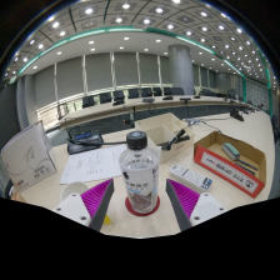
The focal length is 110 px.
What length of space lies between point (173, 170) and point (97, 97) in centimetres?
491.6

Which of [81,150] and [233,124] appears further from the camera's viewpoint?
[233,124]

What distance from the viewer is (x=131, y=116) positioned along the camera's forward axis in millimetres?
2055

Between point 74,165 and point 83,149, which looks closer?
point 74,165

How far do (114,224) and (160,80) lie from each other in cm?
632.4

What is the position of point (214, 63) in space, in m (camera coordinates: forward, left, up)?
(4.176, -4.593, 4.753)

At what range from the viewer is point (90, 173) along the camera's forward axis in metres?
0.358

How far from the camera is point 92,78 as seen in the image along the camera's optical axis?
12.864ft

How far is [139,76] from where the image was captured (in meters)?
4.822

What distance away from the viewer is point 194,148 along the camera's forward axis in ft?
1.180

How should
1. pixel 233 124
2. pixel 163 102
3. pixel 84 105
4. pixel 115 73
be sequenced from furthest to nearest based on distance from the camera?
pixel 115 73 > pixel 84 105 > pixel 163 102 > pixel 233 124

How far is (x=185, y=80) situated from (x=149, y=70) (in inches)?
86.90

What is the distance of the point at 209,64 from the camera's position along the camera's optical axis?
187.05 inches

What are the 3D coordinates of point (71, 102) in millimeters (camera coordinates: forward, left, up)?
(3910, 3040, 1658)

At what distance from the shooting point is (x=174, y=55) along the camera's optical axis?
3299 mm

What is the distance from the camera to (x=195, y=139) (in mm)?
528

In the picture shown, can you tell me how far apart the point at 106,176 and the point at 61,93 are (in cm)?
507.7

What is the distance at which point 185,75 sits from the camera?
3.535 meters

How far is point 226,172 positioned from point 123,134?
56.1 centimetres

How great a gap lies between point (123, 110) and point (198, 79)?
7412 mm

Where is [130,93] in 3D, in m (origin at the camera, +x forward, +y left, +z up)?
(4.668, 0.460, 2.112)

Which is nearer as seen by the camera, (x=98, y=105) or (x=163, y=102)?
(x=163, y=102)

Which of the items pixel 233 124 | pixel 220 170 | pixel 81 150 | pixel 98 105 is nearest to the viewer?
pixel 220 170
